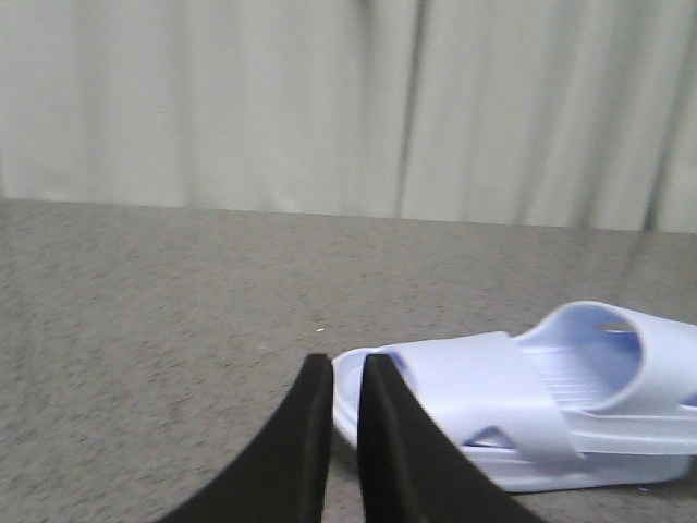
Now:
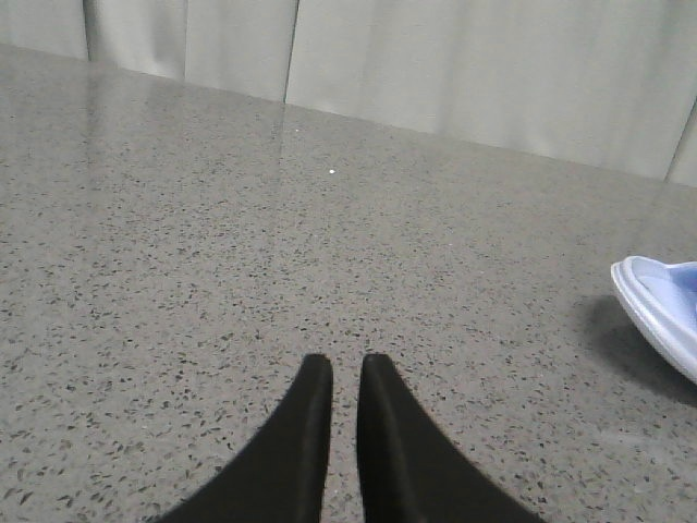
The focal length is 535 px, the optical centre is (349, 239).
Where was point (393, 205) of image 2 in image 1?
[130, 324]
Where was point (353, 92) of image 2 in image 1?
[83, 178]
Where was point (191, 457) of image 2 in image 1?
out of view
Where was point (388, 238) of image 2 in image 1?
[120, 375]
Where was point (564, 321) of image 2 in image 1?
hidden
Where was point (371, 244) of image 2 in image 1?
[100, 390]
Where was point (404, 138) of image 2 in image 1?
[148, 223]
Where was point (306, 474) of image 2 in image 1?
on the gripper
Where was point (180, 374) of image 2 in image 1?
out of view
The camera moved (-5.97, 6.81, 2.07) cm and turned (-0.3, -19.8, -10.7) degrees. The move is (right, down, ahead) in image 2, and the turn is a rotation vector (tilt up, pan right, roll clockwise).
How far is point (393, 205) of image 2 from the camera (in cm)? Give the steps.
In image 1: (130, 324)
Lens distortion: small
Corrected for the turn = (130, 324) rotated by (0.3, 19.8, 10.7) degrees = (315, 292)
Disparity in y = 292 − 205 = 87 px
Pixels from centre = 292 − 239 = 53 px
Depth = (focal length × move down − pixels from centre × move ahead) / disparity = (535 × 6.81 − 53 × 2.07) / 87 = (3643.35 − 109.71) / 87 = 3533.64 / 87 = 40.6 cm
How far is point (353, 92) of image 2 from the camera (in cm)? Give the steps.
In image 1: (83, 178)
Lens distortion: small
Corrected for the turn = (83, 178) rotated by (0.3, 19.8, 10.7) degrees = (300, 154)
Disparity in y = 154 − 92 = 62 px
Pixels from centre = 154 − 239 = -85 px
Depth = (focal length × move down − pixels from centre × move ahead) / disparity = (535 × 6.81 − (-85) × 2.07) / 62 = (3643.35 − (-175.95)) / 62 = 3819.3 / 62 = 61.6 cm
